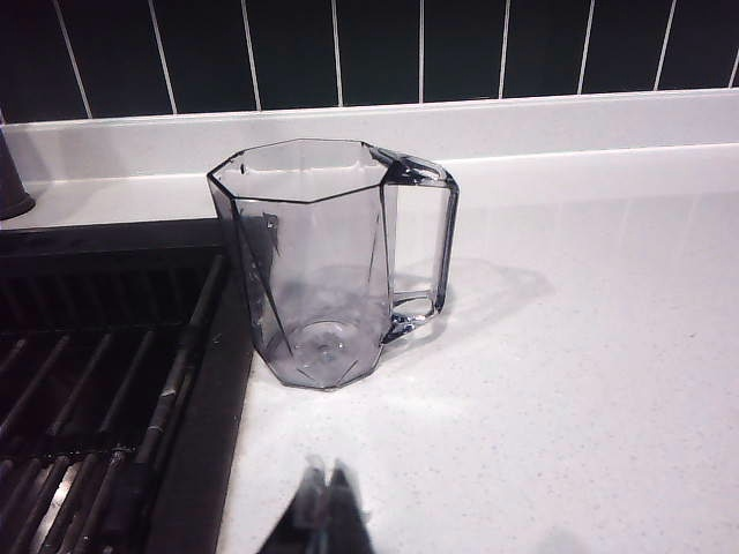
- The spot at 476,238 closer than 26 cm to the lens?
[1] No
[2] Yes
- 1
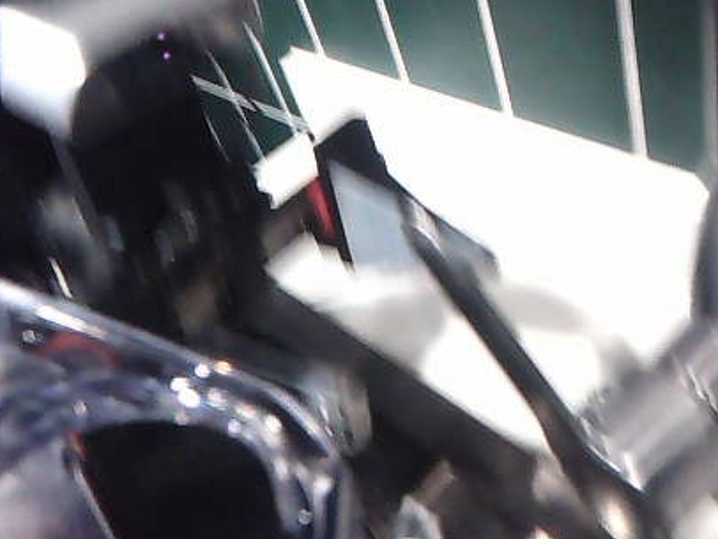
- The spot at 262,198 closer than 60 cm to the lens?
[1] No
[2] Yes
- 2
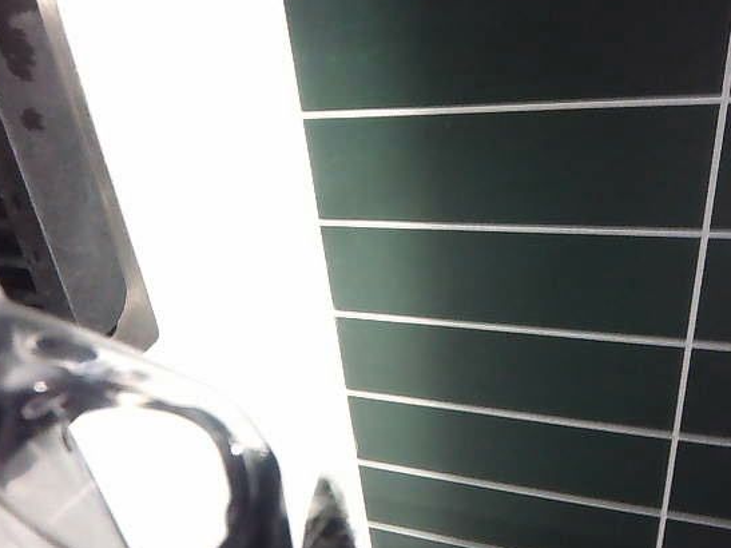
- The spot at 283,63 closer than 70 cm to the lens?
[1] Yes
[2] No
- 1
